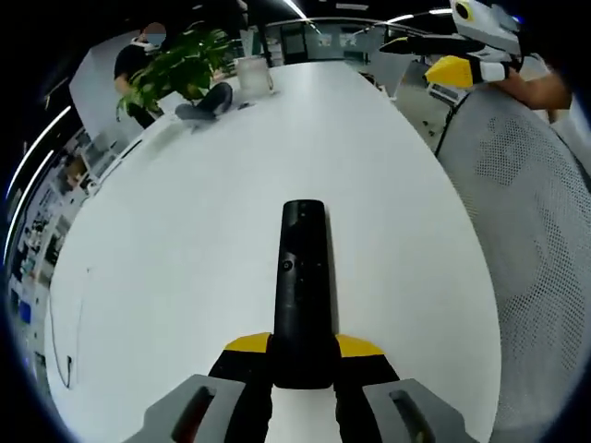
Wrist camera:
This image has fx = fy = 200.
Operator: Where in the image do you see a black remote, and how far from the camera (in metres)?
Robot: x=301, y=277, 0.121 metres
Operator: the depth at the surface at x=377, y=209 in metres?
Robot: About 0.181 metres.
Operator: If you measured straight from the white table at x=185, y=240 to the surface at x=252, y=257 with a ruler, what would you get in metres?
Robot: I get 0.092 metres.
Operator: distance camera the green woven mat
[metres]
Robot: I don't see the green woven mat anywhere in the frame.
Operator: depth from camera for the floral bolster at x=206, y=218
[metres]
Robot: The camera can't see the floral bolster from here.
